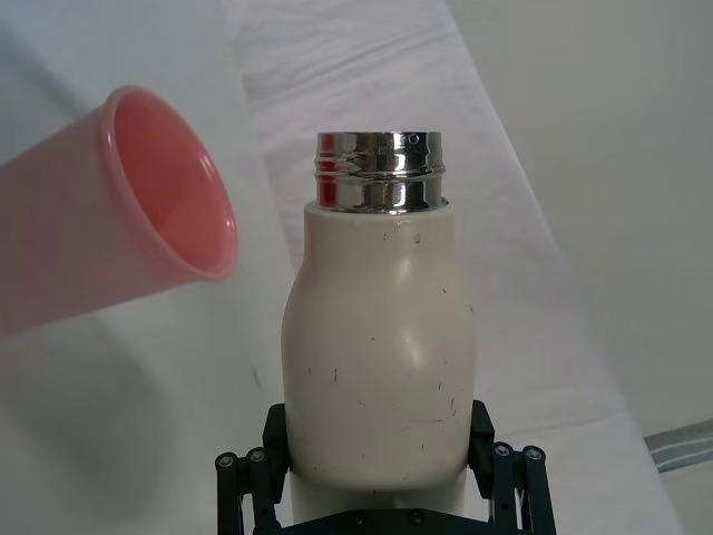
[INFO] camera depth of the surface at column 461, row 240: 21 in
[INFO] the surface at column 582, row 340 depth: 19 in
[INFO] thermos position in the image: column 381, row 351
